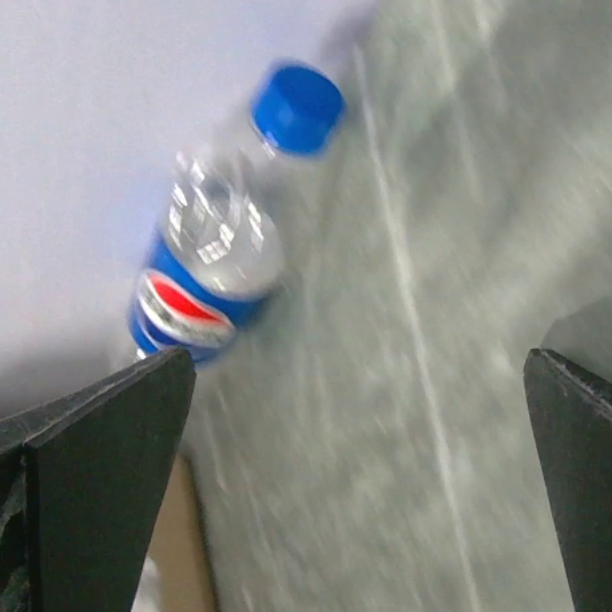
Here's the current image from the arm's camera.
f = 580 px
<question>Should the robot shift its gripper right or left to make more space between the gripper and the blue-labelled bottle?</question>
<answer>Right.</answer>
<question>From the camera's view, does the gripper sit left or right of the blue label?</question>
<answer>Right.</answer>
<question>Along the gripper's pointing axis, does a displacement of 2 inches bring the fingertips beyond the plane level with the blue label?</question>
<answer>No.</answer>
